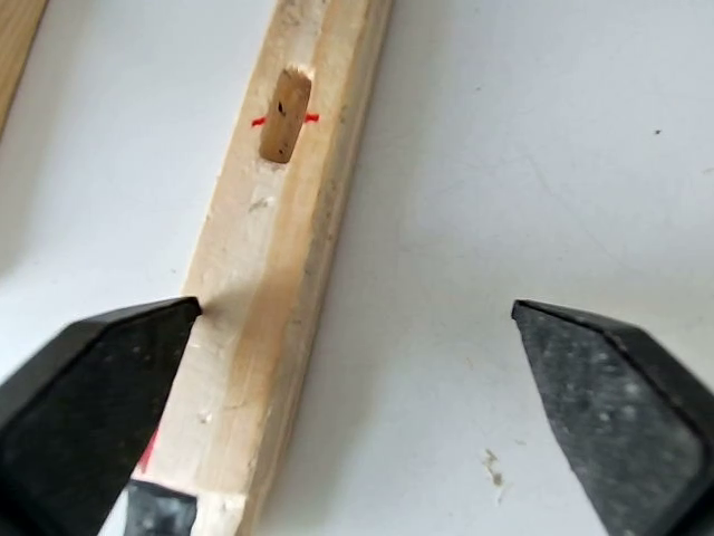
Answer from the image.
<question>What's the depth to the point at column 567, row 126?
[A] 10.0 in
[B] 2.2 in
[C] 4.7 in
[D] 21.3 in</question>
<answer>[C] 4.7 in</answer>
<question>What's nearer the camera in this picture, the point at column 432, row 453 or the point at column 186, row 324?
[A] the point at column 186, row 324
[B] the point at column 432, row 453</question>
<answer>[A] the point at column 186, row 324</answer>
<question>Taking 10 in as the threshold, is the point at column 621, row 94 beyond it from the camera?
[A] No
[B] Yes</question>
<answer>[A] No</answer>
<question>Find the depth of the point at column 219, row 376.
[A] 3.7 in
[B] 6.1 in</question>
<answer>[A] 3.7 in</answer>
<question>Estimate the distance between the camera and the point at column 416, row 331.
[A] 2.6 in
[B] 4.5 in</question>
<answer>[B] 4.5 in</answer>
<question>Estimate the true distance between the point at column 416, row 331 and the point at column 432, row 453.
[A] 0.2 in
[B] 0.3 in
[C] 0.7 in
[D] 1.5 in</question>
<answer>[D] 1.5 in</answer>
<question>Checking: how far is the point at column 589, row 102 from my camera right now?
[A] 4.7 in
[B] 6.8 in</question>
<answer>[A] 4.7 in</answer>
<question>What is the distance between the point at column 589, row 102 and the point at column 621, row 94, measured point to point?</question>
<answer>0.5 in</answer>
